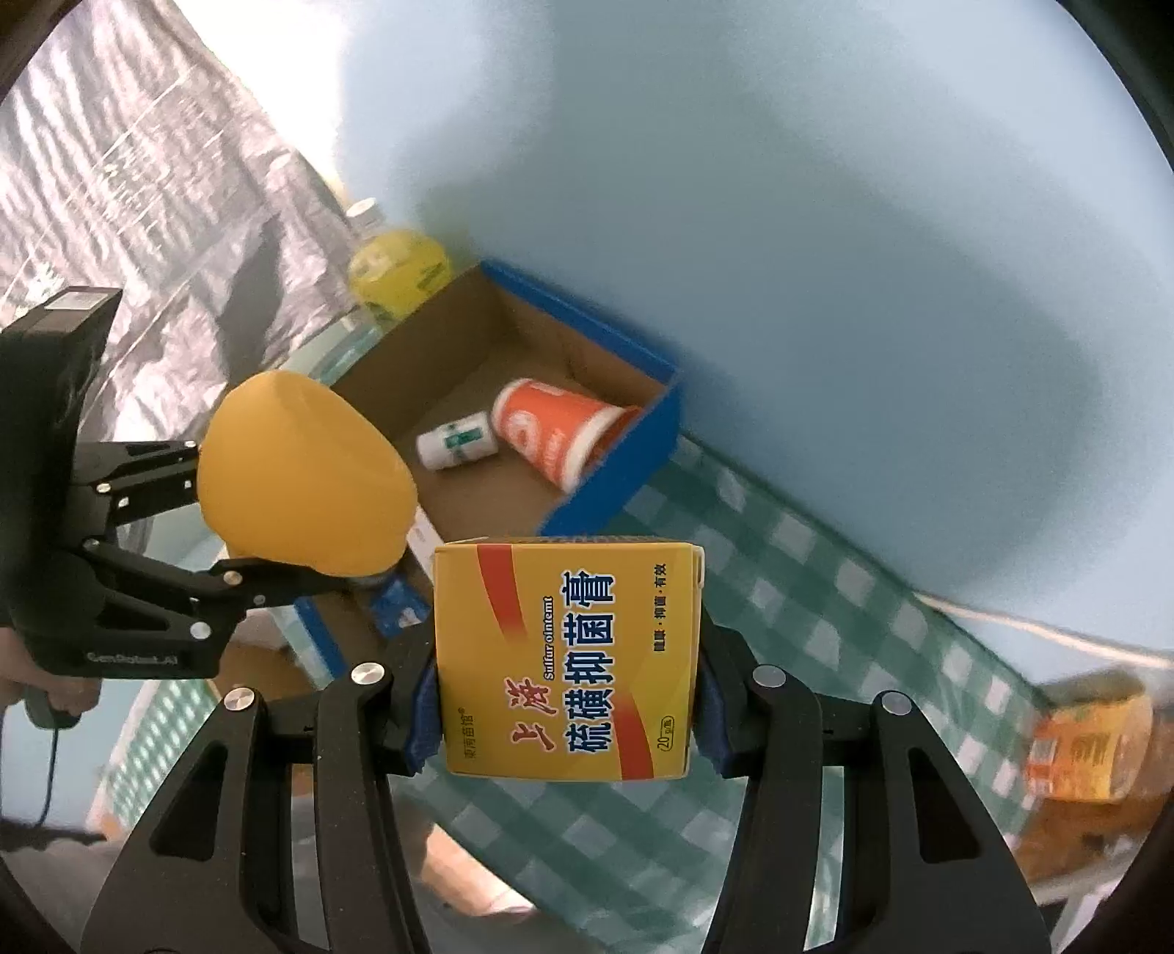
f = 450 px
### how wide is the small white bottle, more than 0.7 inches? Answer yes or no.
yes

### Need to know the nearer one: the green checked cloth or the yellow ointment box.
the yellow ointment box

